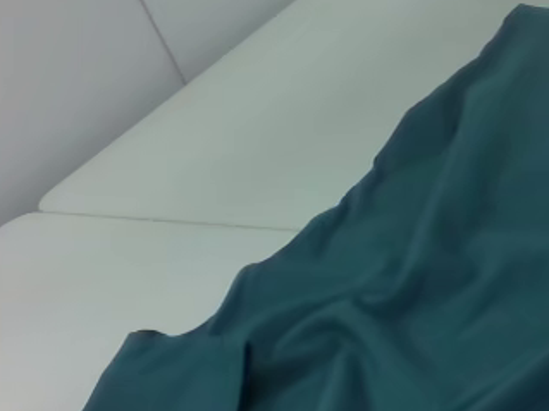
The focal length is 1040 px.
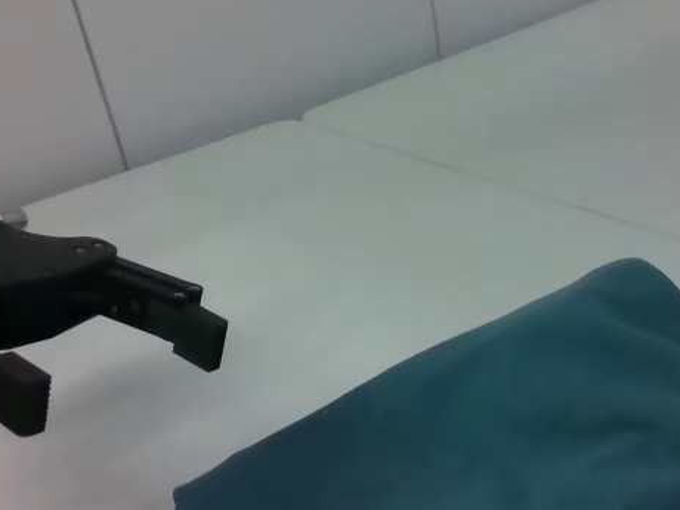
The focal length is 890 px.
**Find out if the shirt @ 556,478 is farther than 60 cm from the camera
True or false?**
false

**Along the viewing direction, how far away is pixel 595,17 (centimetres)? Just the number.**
106.5

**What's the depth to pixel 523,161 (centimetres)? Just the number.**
70.7

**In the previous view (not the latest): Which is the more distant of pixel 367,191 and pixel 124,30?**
pixel 124,30

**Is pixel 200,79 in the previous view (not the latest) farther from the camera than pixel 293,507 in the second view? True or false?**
true

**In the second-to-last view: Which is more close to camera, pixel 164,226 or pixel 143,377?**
pixel 143,377

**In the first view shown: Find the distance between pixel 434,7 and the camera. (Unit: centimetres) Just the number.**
88.3

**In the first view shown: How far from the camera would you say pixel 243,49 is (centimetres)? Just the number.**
103.6

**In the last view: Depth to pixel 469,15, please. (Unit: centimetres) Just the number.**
106.7

